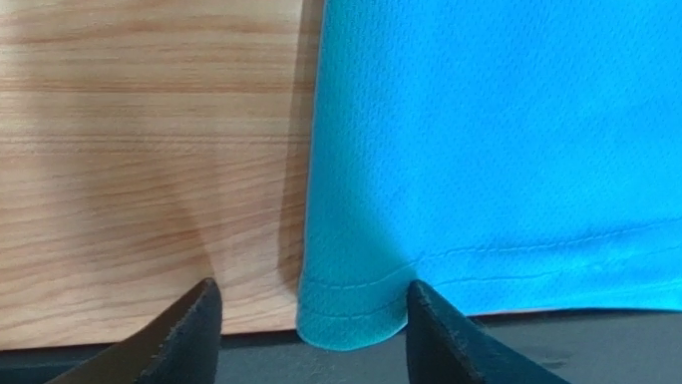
[request] How far into the scene is the point at (x=314, y=66), counting from the camera, in metres? Roughly is fine. Number only.
[reply] 0.13
[request] How far is the point at (x=611, y=255) from me, looking through this camera, in metres? Roughly is fine. Number only.
[reply] 0.17
[request] Let me know the depth of the point at (x=446, y=376). Give it in metres. Roughly is fine. Number only.
[reply] 0.10
[request] What's the camera depth reading for the point at (x=315, y=107), in metres? Roughly is fine. Number only.
[reply] 0.13
[request] Say the depth of the point at (x=164, y=206). Give it in metres. Roughly is fine. Number only.
[reply] 0.14
[request] How far off is the point at (x=157, y=253) from whoever took this picture, in metres? Roughly is fine. Number only.
[reply] 0.14
[request] What's the z-distance of the point at (x=580, y=41) from the camera, in metres? Roughly is fine. Number only.
[reply] 0.14
